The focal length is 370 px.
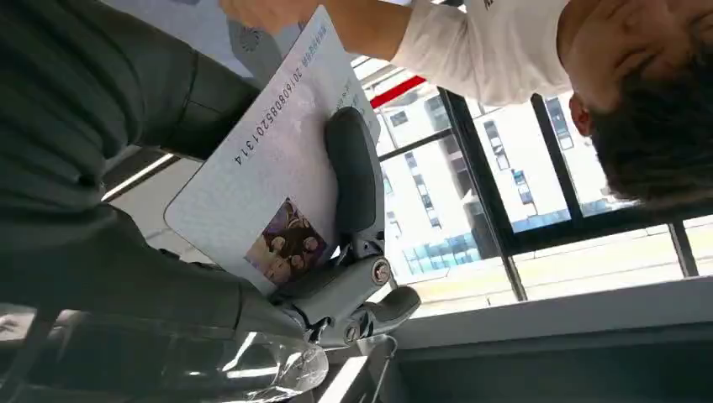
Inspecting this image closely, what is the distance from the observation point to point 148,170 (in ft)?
10.237

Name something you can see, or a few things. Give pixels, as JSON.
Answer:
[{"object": "card", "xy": [270, 176]}]
